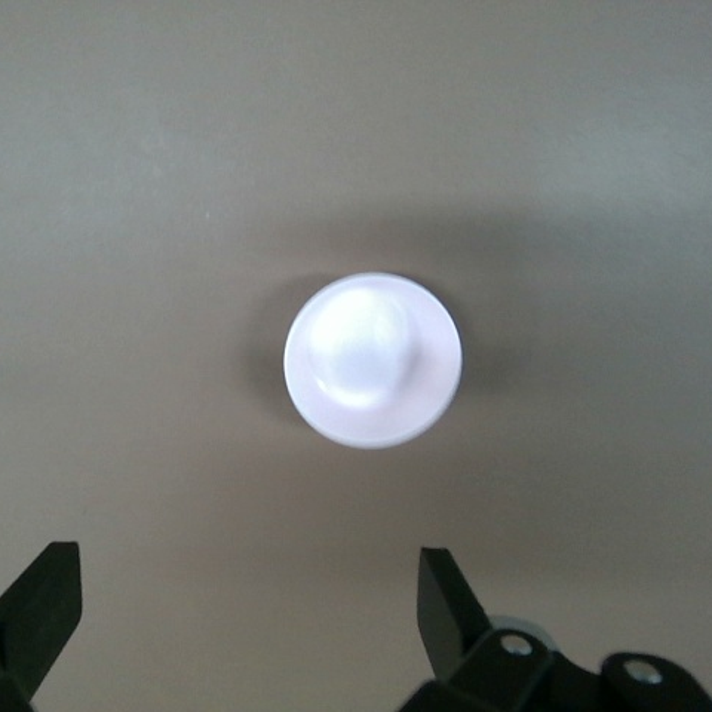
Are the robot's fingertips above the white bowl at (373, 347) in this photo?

no

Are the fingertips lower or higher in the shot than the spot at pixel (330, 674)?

higher

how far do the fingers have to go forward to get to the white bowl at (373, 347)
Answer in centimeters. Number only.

26.0

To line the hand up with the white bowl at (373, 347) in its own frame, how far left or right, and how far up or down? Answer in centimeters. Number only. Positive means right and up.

(+7.3, +5.0)

